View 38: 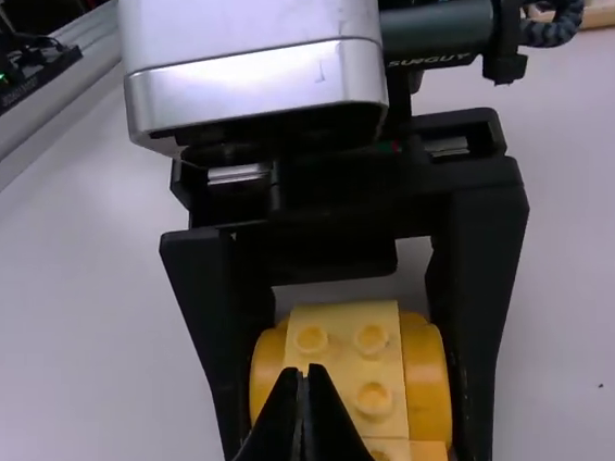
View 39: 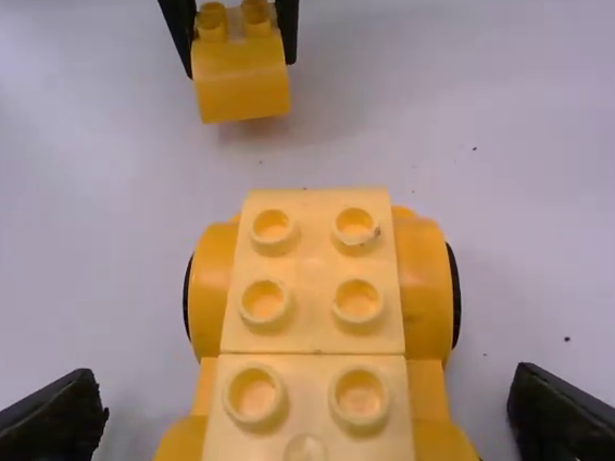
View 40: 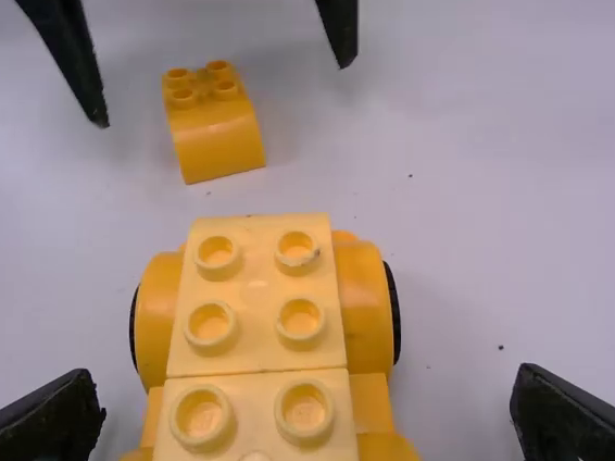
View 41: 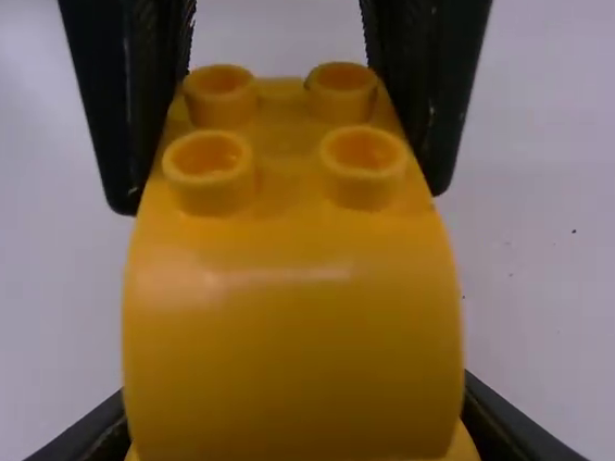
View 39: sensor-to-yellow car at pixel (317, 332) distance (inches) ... 2.9
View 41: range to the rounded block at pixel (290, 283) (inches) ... 1.7
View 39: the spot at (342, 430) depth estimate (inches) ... 2.5
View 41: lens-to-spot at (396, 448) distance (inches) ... 2.0
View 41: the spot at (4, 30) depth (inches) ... 8.8
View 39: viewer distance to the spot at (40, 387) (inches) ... 4.5
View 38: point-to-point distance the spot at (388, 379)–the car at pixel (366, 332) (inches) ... 0.6
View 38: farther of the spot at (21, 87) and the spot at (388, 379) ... spot at (21, 87)
